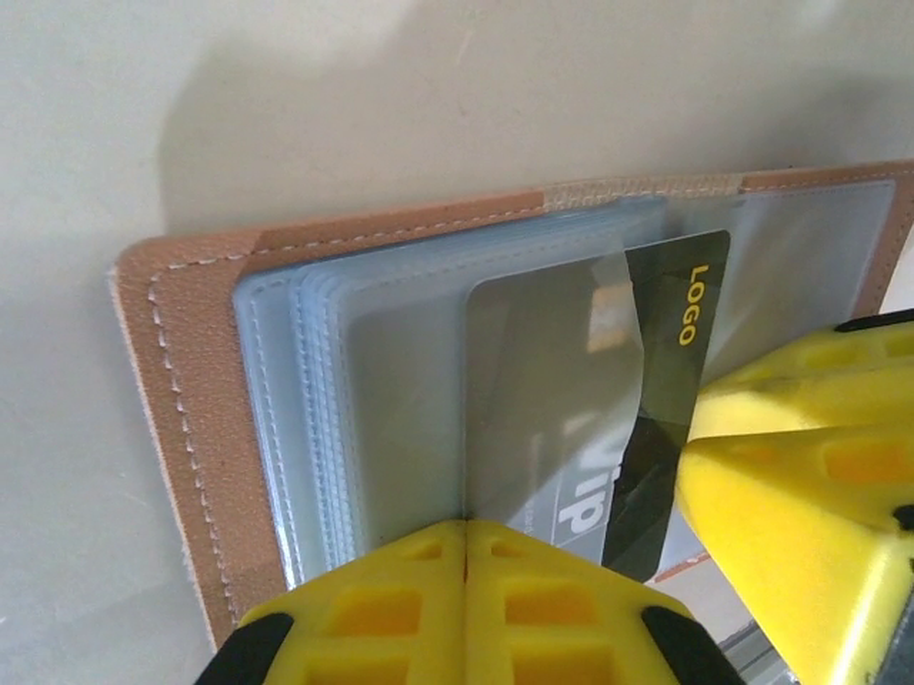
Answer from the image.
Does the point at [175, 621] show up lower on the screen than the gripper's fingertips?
yes
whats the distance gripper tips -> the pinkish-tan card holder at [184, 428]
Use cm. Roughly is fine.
5
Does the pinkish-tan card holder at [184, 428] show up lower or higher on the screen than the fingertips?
higher
